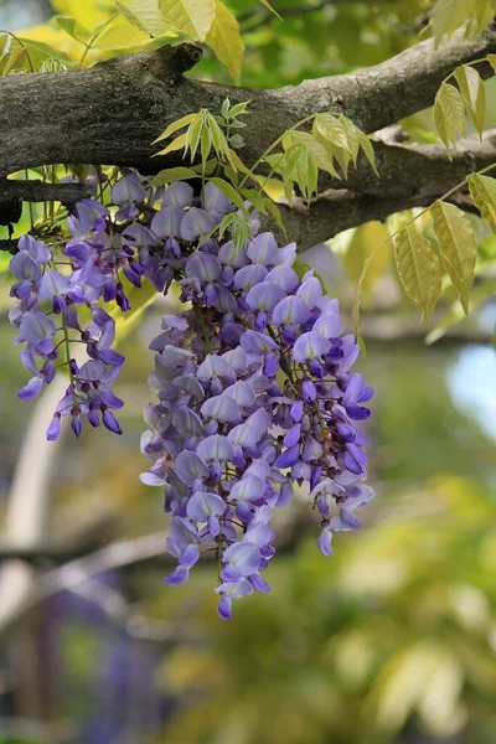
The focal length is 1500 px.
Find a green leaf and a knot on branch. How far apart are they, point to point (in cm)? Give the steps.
Green leaf: at (455, 247), depth ≈ 68.4 cm
Knot on branch: at (179, 58), depth ≈ 67.8 cm
Gap across the image ≈ 15.2 cm
Depth gap = 68.4 − 67.8 = 0.6 cm
Total distance = √(gap across the image² + depth gap²) = √(15.2² + 0.6²) = 15.2 cm
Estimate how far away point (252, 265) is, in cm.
64.9
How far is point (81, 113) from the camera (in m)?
0.66
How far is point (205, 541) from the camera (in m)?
0.64
